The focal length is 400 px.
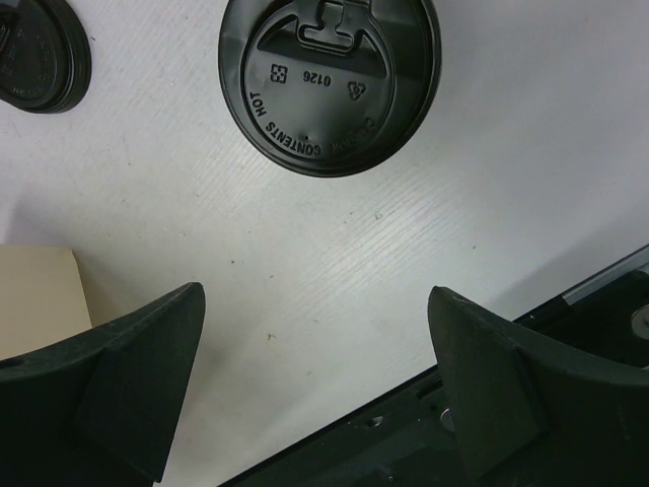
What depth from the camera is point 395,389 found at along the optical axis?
0.352 meters

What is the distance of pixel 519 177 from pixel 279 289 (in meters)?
0.198

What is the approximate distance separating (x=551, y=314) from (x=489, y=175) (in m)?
0.116

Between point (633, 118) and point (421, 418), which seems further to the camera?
point (421, 418)

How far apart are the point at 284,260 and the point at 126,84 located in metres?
0.174

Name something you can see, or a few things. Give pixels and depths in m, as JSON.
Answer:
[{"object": "round black lid", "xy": [330, 81], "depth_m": 0.151}]

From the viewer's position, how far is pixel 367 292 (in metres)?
0.318

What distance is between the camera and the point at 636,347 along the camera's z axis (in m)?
0.275

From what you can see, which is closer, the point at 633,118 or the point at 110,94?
the point at 633,118

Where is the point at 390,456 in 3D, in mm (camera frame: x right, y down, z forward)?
(66, 207, 384)

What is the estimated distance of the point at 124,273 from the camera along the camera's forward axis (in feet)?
1.176

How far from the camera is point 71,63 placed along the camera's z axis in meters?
0.274

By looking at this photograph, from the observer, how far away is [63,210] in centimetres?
34.3

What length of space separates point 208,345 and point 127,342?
11.80 inches

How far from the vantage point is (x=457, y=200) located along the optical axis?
275 millimetres

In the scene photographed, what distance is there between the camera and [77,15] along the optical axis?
10.81 inches

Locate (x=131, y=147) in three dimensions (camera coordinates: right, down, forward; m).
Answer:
(-0.148, -0.073, 0.307)

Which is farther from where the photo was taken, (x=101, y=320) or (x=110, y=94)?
(x=101, y=320)
